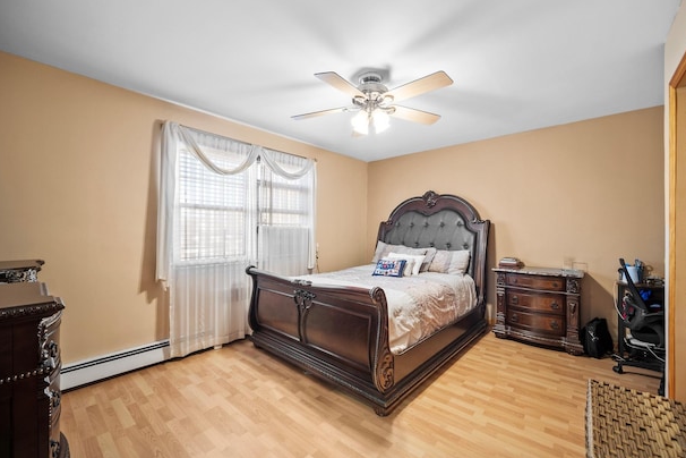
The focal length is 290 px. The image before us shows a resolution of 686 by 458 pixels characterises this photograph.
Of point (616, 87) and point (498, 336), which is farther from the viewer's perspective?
point (498, 336)

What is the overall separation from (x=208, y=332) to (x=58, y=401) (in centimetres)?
174

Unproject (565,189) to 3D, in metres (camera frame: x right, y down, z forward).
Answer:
(2.59, -0.46, 3.43)

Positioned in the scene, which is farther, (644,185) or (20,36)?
(644,185)

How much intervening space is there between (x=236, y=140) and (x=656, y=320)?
4200 millimetres

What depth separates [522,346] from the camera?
323 cm

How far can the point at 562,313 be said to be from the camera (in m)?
3.10

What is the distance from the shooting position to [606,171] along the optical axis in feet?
10.5

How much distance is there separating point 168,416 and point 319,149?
3573mm

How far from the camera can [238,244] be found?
3.36m

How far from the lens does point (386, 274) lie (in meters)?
3.48

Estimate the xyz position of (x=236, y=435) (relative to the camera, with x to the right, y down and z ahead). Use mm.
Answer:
(-672, 1290, 1807)

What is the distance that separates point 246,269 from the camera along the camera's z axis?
3.22 meters

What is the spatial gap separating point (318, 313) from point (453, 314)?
1442mm

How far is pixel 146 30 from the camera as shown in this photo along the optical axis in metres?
1.86

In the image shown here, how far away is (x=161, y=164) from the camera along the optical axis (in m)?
2.80

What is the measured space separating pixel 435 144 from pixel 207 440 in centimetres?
413

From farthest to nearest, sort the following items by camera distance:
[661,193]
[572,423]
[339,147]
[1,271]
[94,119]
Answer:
[339,147]
[661,193]
[94,119]
[572,423]
[1,271]

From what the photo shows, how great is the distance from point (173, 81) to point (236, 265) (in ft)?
6.26

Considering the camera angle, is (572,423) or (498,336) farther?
(498,336)

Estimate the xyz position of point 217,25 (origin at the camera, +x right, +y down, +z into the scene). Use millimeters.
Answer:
(-787, -1273, 1827)

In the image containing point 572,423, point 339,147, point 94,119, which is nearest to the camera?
point 572,423

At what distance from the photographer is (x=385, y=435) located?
181cm
